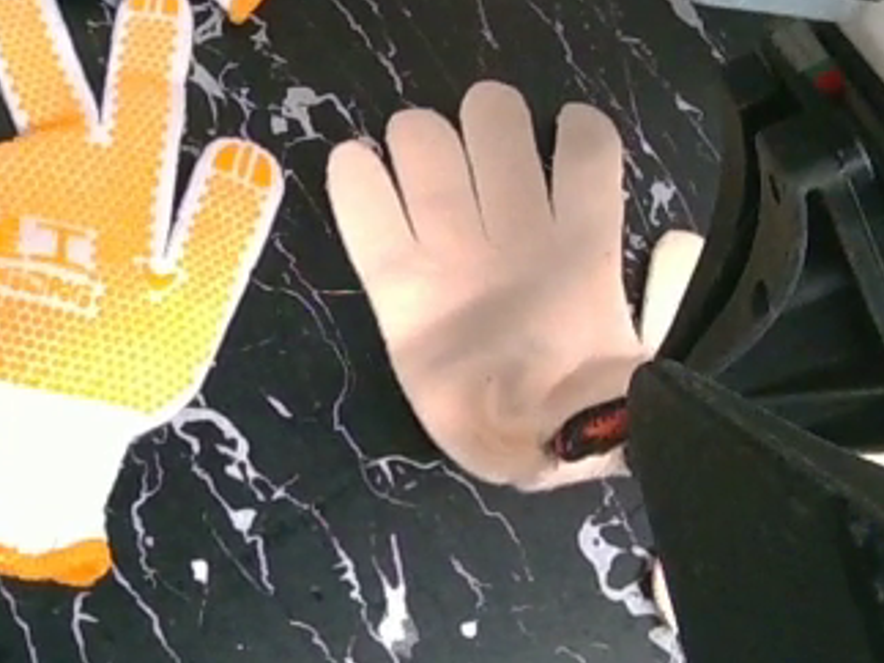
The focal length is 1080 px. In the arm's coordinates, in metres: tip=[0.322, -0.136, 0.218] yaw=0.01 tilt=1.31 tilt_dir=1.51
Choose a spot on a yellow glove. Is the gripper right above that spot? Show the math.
Yellow glove: at (17, 256)
Spot straight below the gripper: (135, 583)
Gap right in the image ~ -0.046 m
Gap up in the image ~ 0.091 m
Image right, in the arm's axes = (cos(yaw), sin(yaw)) = (cos(0.01), sin(0.01)) = (1.000, 0.010)
Image up, in the arm's axes = (-sin(yaw), cos(yaw)) = (-0.010, 1.000)
Move = gap right * image right + gap up * image up = -0.046 * (1.000, 0.010) + 0.091 * (-0.010, 1.000) = (-0.047, 0.091) m
Target = tip + move = (0.322, -0.136) + (-0.047, 0.091) = (0.275, -0.045) m
Length of the move = sqrt((-0.047)**2 + 0.091**2) = 0.102 m
Lined up (within 0.02 m)? 0.102 >= 0.02, so no
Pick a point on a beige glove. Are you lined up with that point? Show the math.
Beige glove: at (485, 261)
Spot straight below the gripper: (135, 583)
Gap right in the image ~ 0.120 m
Gap up in the image ~ 0.118 m
Image right, in the arm's axes = (cos(yaw), sin(yaw)) = (cos(0.01), sin(0.01)) = (1.000, 0.010)
Image up, in the arm's axes = (-sin(yaw), cos(yaw)) = (-0.010, 1.000)
Move = gap right * image right + gap up * image up = 0.120 * (1.000, 0.010) + 0.118 * (-0.010, 1.000) = (0.119, 0.119) m
Target = tip + move = (0.322, -0.136) + (0.119, 0.119) = (0.441, -0.017) m
Length of the move = sqrt(0.119**2 + 0.119**2) = 0.168 m
Lined up (within 0.02 m)? 0.168 >= 0.02, so no
